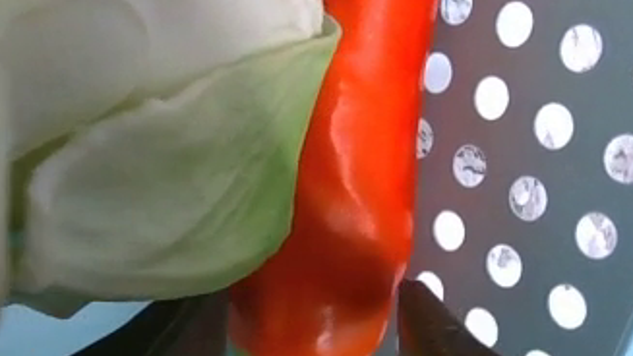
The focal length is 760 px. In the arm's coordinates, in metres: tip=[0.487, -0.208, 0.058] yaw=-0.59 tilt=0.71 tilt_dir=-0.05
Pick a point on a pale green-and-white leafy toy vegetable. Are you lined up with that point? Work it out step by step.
Pale green-and-white leafy toy vegetable: pixel (167, 59)
Where the gripper would land, going straight down: (305, 298)
Error right in the image ≈ -0.034 m
Error up in the image ≈ 0.064 m
Image right, in the arm's axes = (cos(yaw), sin(yaw)) = (cos(-0.59), sin(-0.59)) = (0.831, -0.556)
Image up, in the arm's axes = (-sin(yaw), cos(yaw)) = (0.556, 0.831)
Move = error right × image right + error up × image up = -0.034 × (0.831, -0.556) + 0.064 × (0.556, 0.831) = (0.007, 0.072) m
Target = tip + move = (0.487, -0.208) + (0.007, 0.072) = (0.494, -0.136) m
Distance to move = √(0.007² + 0.072²) = 0.072 m
Lined up (within 0.02 m)? 0.072 ≥ 0.02, so no
